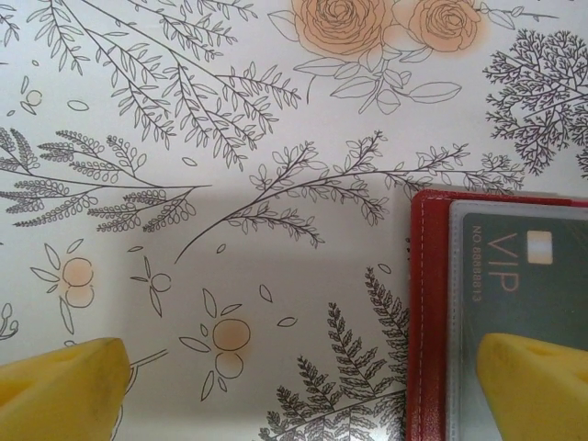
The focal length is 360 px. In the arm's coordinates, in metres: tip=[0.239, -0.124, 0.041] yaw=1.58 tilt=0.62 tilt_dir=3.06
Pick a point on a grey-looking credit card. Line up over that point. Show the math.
Grey-looking credit card: at (517, 254)
Where the gripper would land: (298, 334)
Error right in the image ≈ 0.073 m
Error up in the image ≈ 0.026 m
Image right, in the arm's axes = (cos(yaw), sin(yaw)) = (cos(1.58), sin(1.58)) = (-0.009, 1.000)
Image up, in the arm's axes = (-sin(yaw), cos(yaw)) = (-1.000, -0.009)
Move = error right · image right + error up · image up = 0.073 · (-0.009, 1.000) + 0.026 · (-1.000, -0.009) = (-0.027, 0.073) m
Goal = tip + move = (0.239, -0.124) + (-0.027, 0.073) = (0.212, -0.051) m
Length of the move = √((-0.027)² + 0.073²) = 0.078 m
Lined up already (within 0.02 m)? 0.078 ≥ 0.02, so no
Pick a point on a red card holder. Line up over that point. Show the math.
Red card holder: at (429, 211)
Where the gripper would land: (298, 334)
Error right in the image ≈ 0.044 m
Error up in the image ≈ 0.041 m
Image right, in the arm's axes = (cos(yaw), sin(yaw)) = (cos(1.58), sin(1.58)) = (-0.009, 1.000)
Image up, in the arm's axes = (-sin(yaw), cos(yaw)) = (-1.000, -0.009)
Move = error right · image right + error up · image up = 0.044 · (-0.009, 1.000) + 0.041 · (-1.000, -0.009) = (-0.041, 0.044) m
Goal = tip + move = (0.239, -0.124) + (-0.041, 0.044) = (0.198, -0.080) m
Length of the move = √((-0.041)² + 0.044²) = 0.060 m
Lined up already (within 0.02 m)? 0.060 ≥ 0.02, so no
